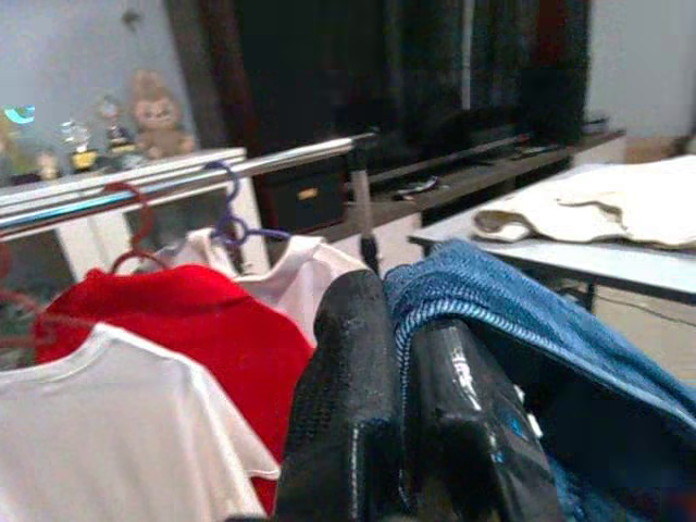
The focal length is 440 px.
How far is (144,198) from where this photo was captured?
0.459m

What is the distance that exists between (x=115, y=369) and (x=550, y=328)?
1.431 ft

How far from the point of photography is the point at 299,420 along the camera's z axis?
0.061 meters

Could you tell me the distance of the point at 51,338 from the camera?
0.461 metres

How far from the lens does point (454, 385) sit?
0.201 feet

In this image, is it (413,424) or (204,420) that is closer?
(413,424)

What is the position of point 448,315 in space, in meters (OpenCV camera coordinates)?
(0.016, 0.009, 0.075)

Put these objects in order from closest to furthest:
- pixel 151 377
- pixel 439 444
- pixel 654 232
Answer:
pixel 439 444 → pixel 151 377 → pixel 654 232

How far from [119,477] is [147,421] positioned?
10.0 cm

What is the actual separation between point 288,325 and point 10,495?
0.387 m

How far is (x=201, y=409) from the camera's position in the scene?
1.412ft

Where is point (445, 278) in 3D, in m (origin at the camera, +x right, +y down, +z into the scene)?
(0.017, 0.003, 0.080)

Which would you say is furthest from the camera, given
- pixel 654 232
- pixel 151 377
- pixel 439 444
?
pixel 654 232

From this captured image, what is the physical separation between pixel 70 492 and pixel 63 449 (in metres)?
0.069

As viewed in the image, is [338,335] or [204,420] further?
[204,420]

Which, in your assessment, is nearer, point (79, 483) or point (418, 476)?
point (418, 476)

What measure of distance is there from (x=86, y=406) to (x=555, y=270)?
0.601m

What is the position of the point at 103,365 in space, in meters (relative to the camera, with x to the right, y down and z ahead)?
(-0.238, 0.098, 0.417)

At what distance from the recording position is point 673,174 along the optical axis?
83.3 centimetres

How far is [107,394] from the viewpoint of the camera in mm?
430

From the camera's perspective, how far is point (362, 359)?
0.063 m

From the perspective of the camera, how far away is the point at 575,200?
751mm

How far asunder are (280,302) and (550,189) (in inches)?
21.99
